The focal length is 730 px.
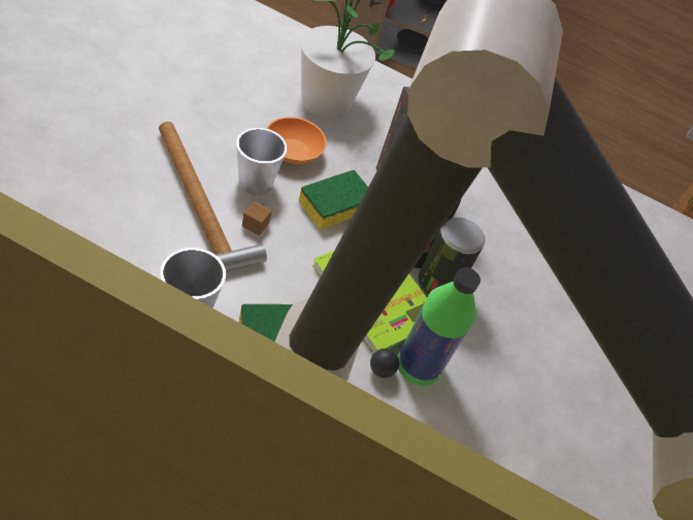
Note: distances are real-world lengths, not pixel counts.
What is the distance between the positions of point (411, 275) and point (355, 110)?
37.2 centimetres

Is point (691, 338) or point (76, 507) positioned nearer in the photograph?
point (691, 338)

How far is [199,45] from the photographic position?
53.08 inches

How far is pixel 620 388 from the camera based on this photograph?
1.071 metres

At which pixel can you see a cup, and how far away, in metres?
(195, 273), 0.991 metres

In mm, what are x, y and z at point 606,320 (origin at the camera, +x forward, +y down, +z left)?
(449, 37, -162)

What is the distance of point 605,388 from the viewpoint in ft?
3.495

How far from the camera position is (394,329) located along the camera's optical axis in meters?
1.030

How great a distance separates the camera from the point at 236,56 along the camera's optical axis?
1353 millimetres

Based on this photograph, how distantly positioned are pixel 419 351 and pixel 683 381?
52.5 cm

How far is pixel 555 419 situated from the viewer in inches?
39.92

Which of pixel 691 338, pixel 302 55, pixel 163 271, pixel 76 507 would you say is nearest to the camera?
pixel 691 338

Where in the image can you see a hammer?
(205, 207)

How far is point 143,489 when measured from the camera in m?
0.513

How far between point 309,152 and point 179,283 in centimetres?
35.7

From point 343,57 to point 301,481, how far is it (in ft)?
3.130

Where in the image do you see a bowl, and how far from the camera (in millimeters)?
[299, 138], 1245 millimeters

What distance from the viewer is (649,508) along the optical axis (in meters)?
0.959

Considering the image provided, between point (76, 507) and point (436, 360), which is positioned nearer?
point (76, 507)

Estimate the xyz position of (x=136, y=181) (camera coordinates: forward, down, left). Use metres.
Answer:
(1.120, -0.119, 0.315)
